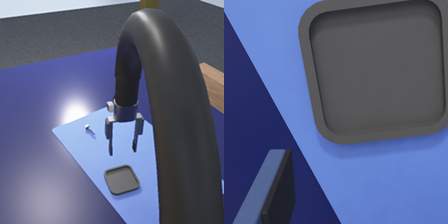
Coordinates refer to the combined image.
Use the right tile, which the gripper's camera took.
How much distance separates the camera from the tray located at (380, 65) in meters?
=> 0.234
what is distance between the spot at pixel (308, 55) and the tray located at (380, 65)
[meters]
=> 0.049
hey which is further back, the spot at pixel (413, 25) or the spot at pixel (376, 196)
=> spot at pixel (376, 196)
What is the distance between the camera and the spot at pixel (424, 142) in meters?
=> 0.257
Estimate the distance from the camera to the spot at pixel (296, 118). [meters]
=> 0.256
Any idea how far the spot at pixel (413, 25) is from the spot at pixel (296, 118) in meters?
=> 0.105
